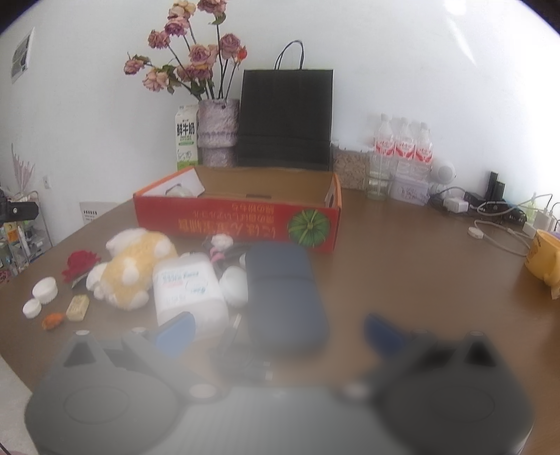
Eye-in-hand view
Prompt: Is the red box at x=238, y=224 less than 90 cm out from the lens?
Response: yep

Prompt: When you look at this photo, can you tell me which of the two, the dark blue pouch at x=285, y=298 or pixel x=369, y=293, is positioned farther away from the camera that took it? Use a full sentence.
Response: Looking at the dark blue pouch at x=285, y=298 and pixel x=369, y=293, the one further back is pixel x=369, y=293.

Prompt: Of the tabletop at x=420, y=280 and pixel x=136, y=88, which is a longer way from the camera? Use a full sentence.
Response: Between the tabletop at x=420, y=280 and pixel x=136, y=88, the more distant from the lens is pixel x=136, y=88.

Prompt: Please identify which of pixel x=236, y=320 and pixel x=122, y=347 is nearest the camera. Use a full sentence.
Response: Of pixel x=236, y=320 and pixel x=122, y=347, the shallower in depth is pixel x=122, y=347.

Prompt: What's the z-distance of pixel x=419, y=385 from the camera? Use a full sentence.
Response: The estimated depth of pixel x=419, y=385 from the camera is 5.2 cm.

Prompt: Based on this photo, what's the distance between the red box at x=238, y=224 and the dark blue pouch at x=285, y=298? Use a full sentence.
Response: A straight line from the red box at x=238, y=224 to the dark blue pouch at x=285, y=298 would be 17.4 cm long.

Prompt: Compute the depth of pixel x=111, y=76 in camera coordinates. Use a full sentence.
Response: Relative to the camera, pixel x=111, y=76 sits at a depth of 74.1 cm.

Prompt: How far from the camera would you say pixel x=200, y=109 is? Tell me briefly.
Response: Along the camera's viewing axis, pixel x=200, y=109 is 66.5 cm out.

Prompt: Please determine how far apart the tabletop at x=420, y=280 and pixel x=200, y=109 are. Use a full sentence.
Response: The 3D distance between the tabletop at x=420, y=280 and pixel x=200, y=109 comes to 72.2 cm.

